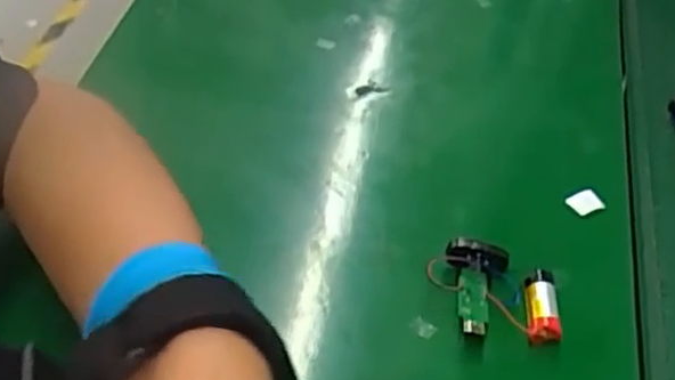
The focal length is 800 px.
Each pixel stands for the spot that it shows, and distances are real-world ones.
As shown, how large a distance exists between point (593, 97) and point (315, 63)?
0.614 feet

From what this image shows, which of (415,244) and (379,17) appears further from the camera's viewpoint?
(379,17)

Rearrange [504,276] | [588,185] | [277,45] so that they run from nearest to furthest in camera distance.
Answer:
1. [504,276]
2. [588,185]
3. [277,45]

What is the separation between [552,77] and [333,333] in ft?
0.813

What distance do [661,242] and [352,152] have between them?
0.191 metres

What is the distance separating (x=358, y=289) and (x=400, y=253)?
3.2 cm

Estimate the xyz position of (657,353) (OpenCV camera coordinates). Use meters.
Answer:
(0.166, 0.085, 0.402)

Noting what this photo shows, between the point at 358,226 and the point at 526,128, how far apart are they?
0.133m

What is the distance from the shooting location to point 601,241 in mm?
448

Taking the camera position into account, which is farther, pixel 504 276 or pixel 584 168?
pixel 584 168

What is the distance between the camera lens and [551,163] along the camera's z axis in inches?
18.51

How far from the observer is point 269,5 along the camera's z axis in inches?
22.24

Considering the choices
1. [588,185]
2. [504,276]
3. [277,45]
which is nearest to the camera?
[504,276]

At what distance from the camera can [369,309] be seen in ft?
1.346

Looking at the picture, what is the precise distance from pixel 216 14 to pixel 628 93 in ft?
0.966

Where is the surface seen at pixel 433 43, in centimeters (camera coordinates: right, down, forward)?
(6.7, -10.1, 54.2)

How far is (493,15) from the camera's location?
57.6cm

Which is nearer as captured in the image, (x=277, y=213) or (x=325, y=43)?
(x=277, y=213)

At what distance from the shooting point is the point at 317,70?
52.1 cm

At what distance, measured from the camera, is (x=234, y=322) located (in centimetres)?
21.9

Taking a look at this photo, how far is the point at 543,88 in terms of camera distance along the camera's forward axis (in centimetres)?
52.2

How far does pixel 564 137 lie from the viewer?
0.484 m

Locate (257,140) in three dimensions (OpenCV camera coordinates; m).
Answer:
(-0.048, -0.030, 0.490)
